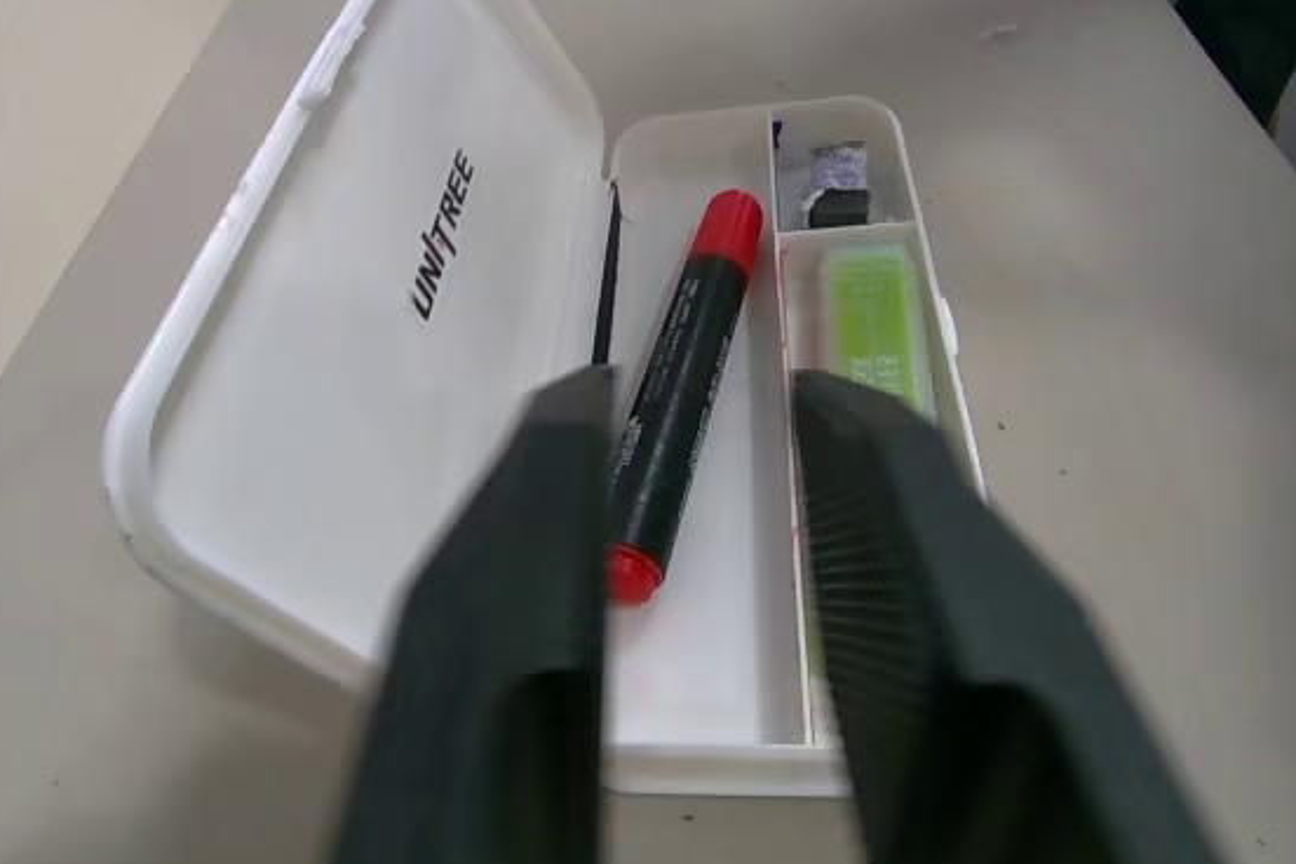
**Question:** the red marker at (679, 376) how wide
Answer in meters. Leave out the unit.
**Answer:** 0.018

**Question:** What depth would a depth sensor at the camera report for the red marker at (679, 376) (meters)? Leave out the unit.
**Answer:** 0.224

